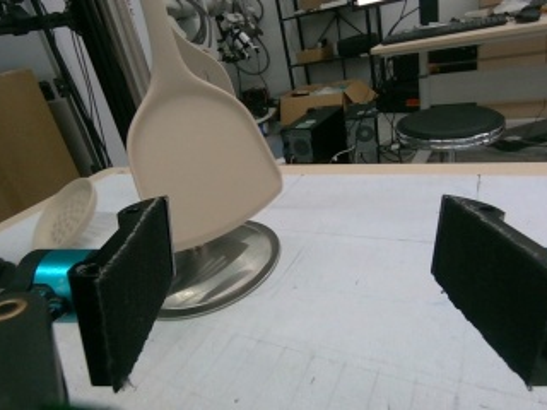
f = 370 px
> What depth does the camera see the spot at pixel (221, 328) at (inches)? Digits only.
10.3
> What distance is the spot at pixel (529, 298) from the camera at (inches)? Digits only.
2.8
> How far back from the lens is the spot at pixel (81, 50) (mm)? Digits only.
1363
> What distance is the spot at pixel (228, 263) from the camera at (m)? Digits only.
0.321
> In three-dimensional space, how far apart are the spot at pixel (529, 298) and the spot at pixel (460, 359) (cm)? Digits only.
16.1
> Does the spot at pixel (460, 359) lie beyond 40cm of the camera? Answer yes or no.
no
